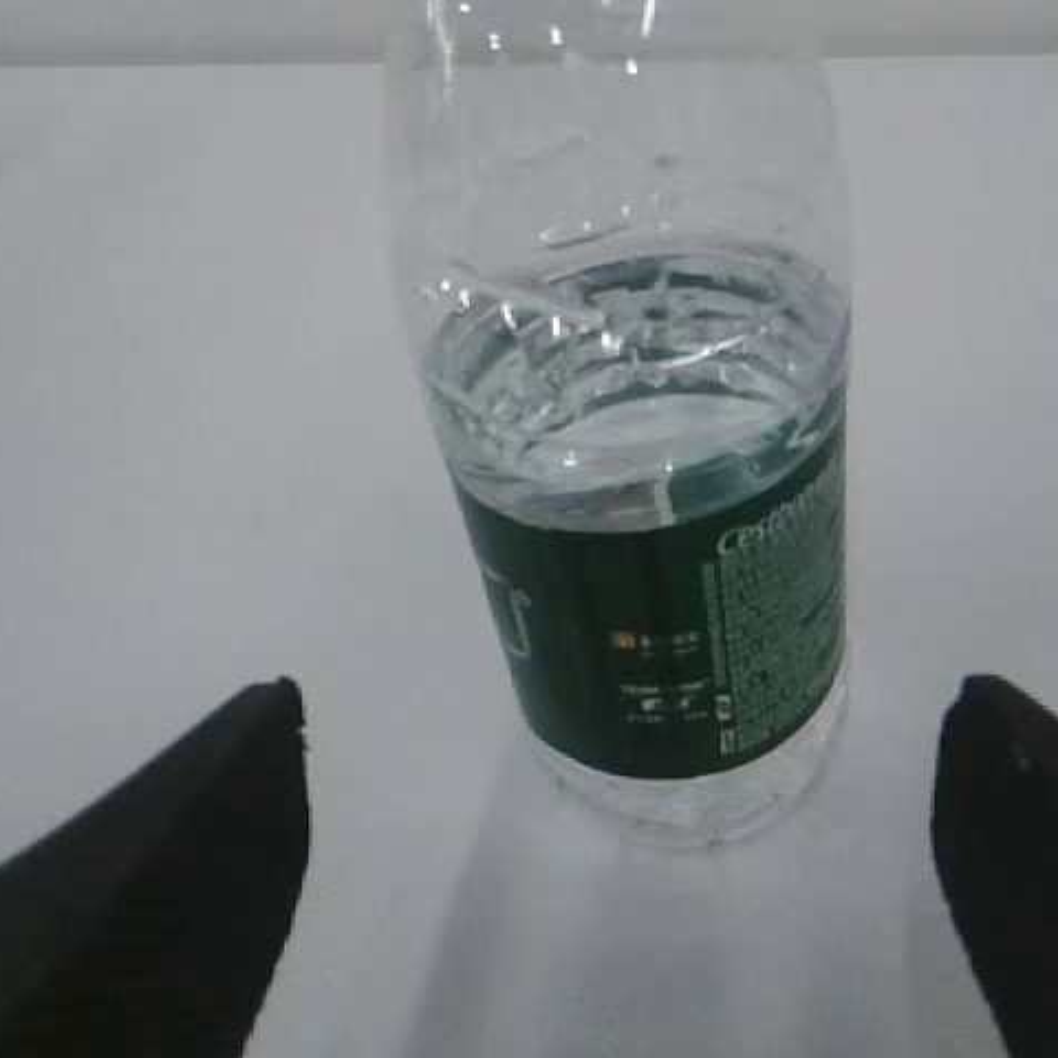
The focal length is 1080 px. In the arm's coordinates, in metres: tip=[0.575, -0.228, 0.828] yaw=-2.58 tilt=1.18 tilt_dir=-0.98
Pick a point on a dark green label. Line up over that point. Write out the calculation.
Dark green label: pixel (675, 607)
Going straight down, the gripper lands at: (645, 959)
Gap right in the image ≈ 0.009 m
Gap up in the image ≈ 0.023 m
Image right, in the arm's axes = (cos(yaw), sin(yaw)) = (cos(-2.58), sin(-2.58)) = (-0.846, -0.533)
Image up, in the arm's axes = (-sin(yaw), cos(yaw)) = (0.533, -0.846)
Move = gap right × image right + gap up × image up = 0.009 × (-0.846, -0.533) + 0.023 × (0.533, -0.846) = (0.005, -0.024) m
Target = tip + move = (0.575, -0.228) + (0.005, -0.024) = (0.580, -0.252) m
Distance to move = √(0.005² + (-0.024)²) = 0.025 m
Lined up before moving (within 0.02 m)? 0.025 ≥ 0.02, so no
